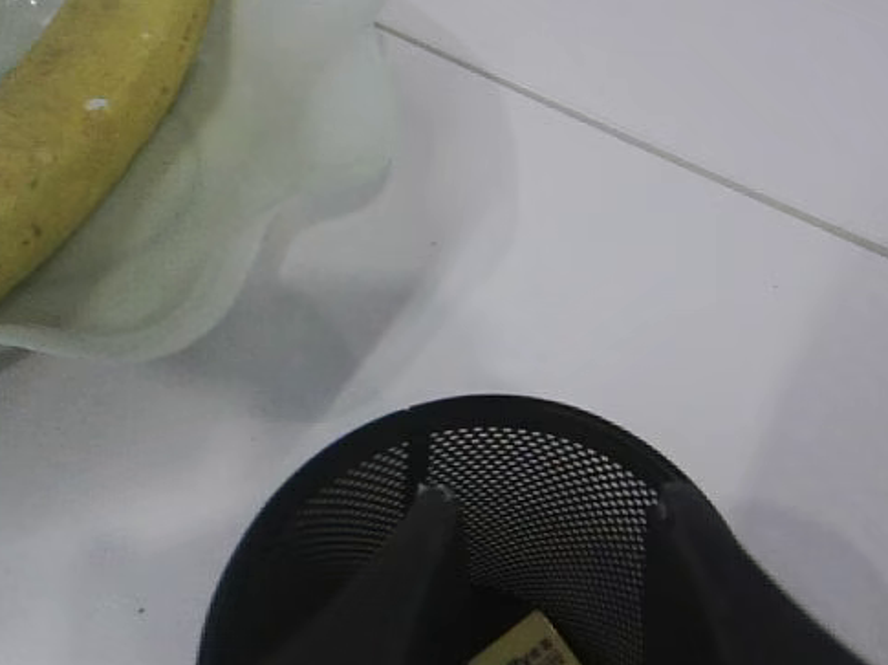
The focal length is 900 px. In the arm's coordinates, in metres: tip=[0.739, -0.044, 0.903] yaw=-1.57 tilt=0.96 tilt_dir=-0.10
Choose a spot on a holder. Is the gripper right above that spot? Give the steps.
Holder: at (522, 411)
Spot straight below the gripper: (483, 661)
Error right in the image ≈ -0.002 m
Error up in the image ≈ 0.026 m
Image right, in the arm's axes = (cos(yaw), sin(yaw)) = (cos(-1.57), sin(-1.57)) = (0.001, -1.000)
Image up, in the arm's axes = (-sin(yaw), cos(yaw)) = (1.000, 0.001)
Move = error right · image right + error up · image up = -0.002 · (0.001, -1.000) + 0.026 · (1.000, 0.001) = (0.026, 0.002) m
New position = tip + move = (0.739, -0.044) + (0.026, 0.002) = (0.765, -0.042) m
Length of the move = √(0.026² + 0.002²) = 0.026 m
Lined up (within 0.02 m)? 0.026 ≥ 0.02, so no
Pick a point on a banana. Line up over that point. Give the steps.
Banana: at (83, 121)
Spot straight below the gripper: (483, 661)
Error right in the image ≈ -0.121 m
Error up in the image ≈ 0.146 m
Image right, in the arm's axes = (cos(yaw), sin(yaw)) = (cos(-1.57), sin(-1.57)) = (0.001, -1.000)
Image up, in the arm's axes = (-sin(yaw), cos(yaw)) = (1.000, 0.001)
Move = error right · image right + error up · image up = -0.121 · (0.001, -1.000) + 0.146 · (1.000, 0.001) = (0.146, 0.121) m
New position = tip + move = (0.739, -0.044) + (0.146, 0.121) = (0.885, 0.077) m
Length of the move = √(0.146² + 0.121²) = 0.190 m
Lined up before the move (within 0.02 m)? 0.190 ≥ 0.02, so no
